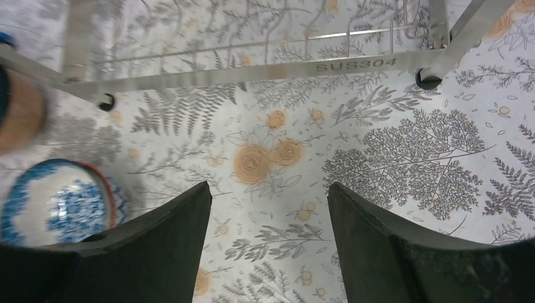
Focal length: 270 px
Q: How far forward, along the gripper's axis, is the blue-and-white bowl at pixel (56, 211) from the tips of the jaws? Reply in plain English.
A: In the pointing direction, the distance still to close between the jaws and the blue-and-white bowl at pixel (56, 211) is 6.4cm.
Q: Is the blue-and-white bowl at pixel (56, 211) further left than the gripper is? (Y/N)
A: Y
